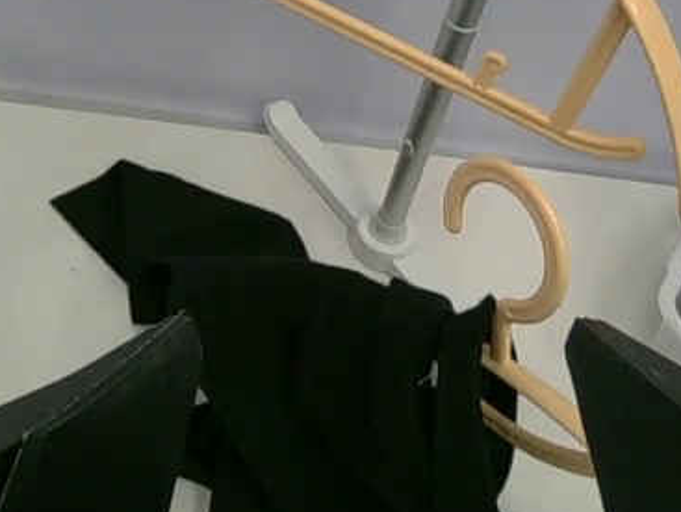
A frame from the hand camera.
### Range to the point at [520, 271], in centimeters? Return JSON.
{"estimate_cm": 69.0}

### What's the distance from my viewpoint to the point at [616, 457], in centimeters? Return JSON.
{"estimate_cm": 12.1}

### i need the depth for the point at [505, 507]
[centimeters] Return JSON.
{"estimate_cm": 54.1}

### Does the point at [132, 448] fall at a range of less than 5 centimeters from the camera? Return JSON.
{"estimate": false}

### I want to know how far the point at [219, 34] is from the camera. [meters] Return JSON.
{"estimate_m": 0.676}

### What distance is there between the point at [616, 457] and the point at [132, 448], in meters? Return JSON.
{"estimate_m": 0.080}

